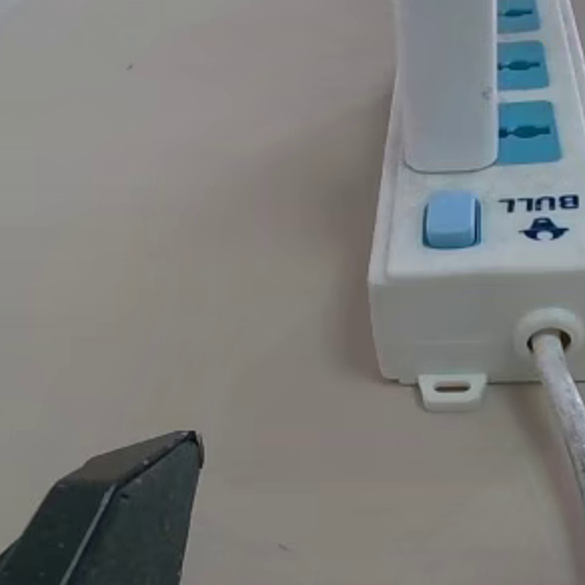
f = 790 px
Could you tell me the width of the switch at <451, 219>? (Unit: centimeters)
1.2 centimeters
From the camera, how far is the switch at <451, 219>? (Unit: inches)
6.8 inches
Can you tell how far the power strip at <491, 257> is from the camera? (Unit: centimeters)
16.7 centimeters
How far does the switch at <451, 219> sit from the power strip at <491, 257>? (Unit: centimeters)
1.4 centimeters
